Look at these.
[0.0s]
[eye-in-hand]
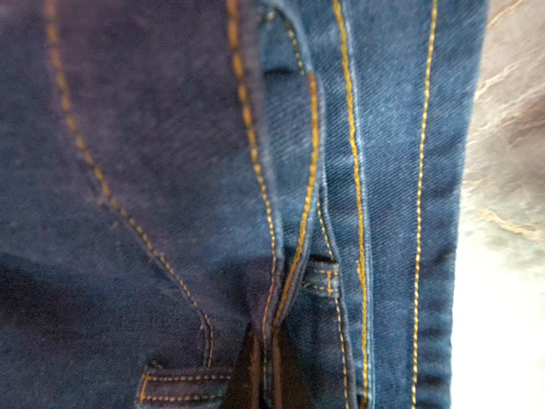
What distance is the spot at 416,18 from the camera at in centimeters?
8.6
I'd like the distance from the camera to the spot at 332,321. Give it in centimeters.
9.8
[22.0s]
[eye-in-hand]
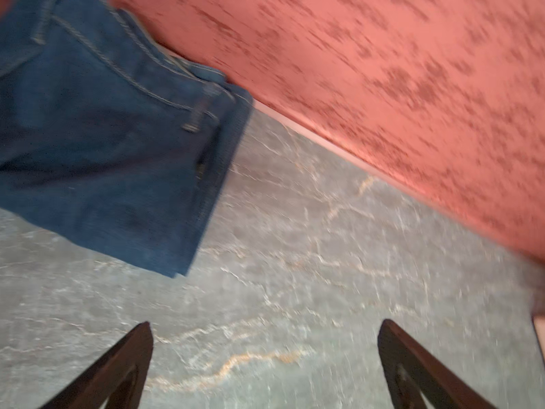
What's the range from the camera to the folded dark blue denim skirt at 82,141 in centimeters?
18.3
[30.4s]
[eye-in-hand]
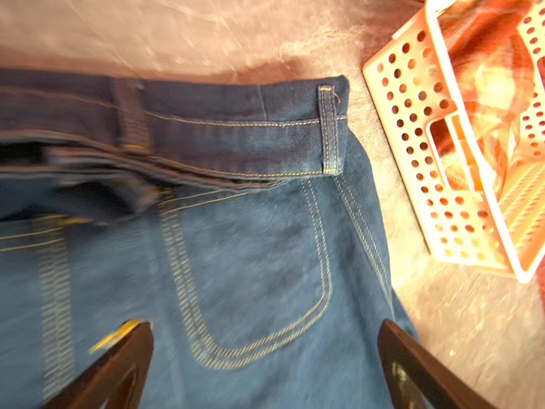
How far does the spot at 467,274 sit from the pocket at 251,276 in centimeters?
32.2
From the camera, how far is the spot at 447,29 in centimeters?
21.6
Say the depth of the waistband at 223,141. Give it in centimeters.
16.6
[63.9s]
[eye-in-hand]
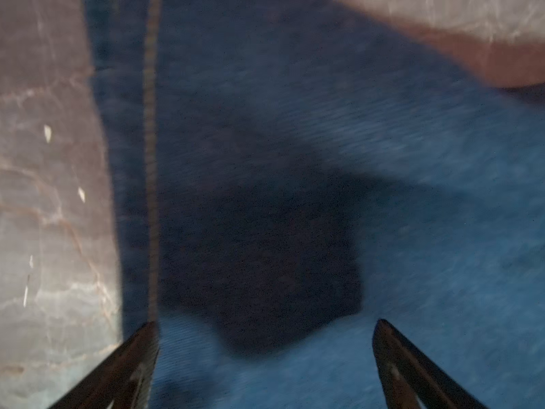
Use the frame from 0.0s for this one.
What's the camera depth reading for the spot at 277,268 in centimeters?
9.3
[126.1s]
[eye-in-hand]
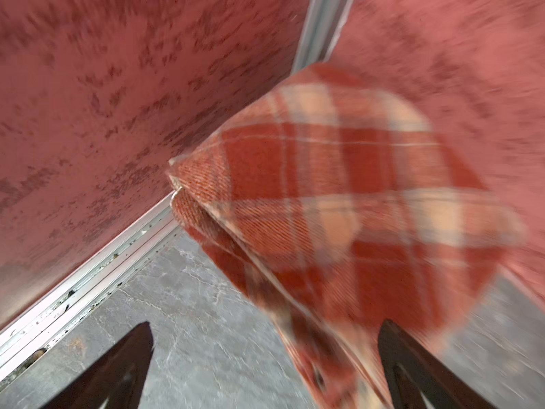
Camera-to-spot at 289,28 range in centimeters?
27.4
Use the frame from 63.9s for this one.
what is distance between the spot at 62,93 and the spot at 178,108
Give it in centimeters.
5.2
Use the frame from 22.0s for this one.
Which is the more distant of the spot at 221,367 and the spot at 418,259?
spot at 418,259
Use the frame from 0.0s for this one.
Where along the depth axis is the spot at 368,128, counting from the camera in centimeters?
9.1
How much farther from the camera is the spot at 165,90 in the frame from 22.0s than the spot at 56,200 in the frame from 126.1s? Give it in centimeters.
4.2
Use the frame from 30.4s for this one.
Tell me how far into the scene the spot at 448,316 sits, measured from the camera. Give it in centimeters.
30.3
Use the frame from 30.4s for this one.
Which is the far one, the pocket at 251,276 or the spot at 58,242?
pocket at 251,276
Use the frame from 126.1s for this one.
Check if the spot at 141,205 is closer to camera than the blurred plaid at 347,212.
no
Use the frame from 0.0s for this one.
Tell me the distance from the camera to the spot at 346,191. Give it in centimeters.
9.4
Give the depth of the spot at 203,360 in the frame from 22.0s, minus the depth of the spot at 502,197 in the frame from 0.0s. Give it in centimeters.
11.0
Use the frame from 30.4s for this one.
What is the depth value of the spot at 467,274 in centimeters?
32.9
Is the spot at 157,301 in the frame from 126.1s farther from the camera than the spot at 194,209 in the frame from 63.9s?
yes
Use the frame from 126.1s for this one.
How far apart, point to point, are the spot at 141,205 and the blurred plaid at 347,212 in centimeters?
25.6
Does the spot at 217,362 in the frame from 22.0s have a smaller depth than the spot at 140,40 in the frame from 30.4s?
no
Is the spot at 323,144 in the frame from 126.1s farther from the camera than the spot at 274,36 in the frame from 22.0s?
no
